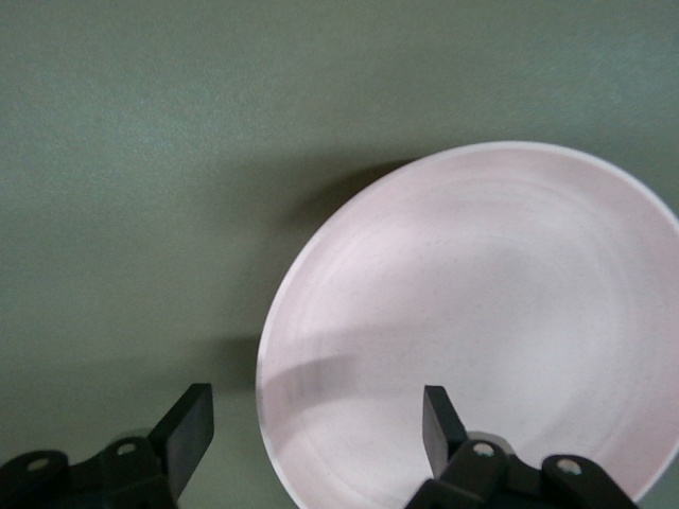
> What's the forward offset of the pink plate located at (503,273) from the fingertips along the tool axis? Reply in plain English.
Looking down the gripper's axis, the fingertips are behind the pink plate located at (503,273) by 1.2 inches.
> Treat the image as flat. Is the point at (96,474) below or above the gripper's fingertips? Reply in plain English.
In the image, the point at (96,474) is below the gripper's fingertips.
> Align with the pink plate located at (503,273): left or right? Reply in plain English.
To reach the pink plate located at (503,273), the hand has to go right.
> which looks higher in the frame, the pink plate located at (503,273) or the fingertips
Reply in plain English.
The pink plate located at (503,273) is higher in the frame.
